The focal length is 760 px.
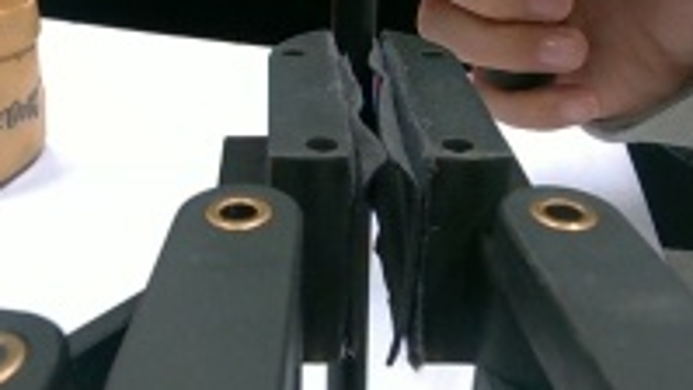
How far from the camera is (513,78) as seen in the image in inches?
9.55

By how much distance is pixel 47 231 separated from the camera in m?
0.304

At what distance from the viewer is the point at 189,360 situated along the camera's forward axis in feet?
0.190

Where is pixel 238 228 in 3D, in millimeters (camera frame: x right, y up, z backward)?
(-11, -3, -74)

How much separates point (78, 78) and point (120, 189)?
0.142 m

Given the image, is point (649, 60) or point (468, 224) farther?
point (649, 60)

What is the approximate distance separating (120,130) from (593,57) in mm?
242

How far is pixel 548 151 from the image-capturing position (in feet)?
1.337

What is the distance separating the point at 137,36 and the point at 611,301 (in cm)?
50.4

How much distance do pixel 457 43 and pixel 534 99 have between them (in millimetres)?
31

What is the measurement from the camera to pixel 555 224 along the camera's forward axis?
0.078 metres

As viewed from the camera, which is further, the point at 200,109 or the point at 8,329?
the point at 200,109

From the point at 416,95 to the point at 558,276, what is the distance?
3.5 centimetres

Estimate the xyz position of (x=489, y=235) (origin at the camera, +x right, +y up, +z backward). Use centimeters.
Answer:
(1.5, -0.4, -8.3)

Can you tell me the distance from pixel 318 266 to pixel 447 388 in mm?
173

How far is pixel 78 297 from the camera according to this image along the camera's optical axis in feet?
0.886

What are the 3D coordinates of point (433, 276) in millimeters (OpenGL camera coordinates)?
(10, -9, -86)

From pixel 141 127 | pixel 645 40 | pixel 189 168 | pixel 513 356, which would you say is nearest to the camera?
pixel 513 356

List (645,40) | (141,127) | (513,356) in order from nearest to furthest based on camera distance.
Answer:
(513,356) → (645,40) → (141,127)

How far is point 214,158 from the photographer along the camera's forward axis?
0.373 m

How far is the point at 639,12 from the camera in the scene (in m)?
0.243

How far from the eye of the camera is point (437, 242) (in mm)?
85

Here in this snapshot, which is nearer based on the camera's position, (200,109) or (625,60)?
(625,60)
